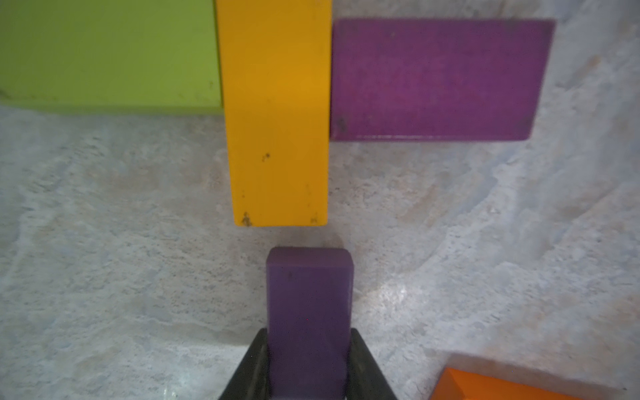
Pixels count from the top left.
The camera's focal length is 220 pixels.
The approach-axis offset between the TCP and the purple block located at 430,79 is 0.7 centimetres.
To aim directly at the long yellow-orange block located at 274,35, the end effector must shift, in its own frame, up.
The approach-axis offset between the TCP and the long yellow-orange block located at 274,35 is 0.7 centimetres.
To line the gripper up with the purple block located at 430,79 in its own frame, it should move 3.2 centimetres to the right and 9.0 centimetres up.
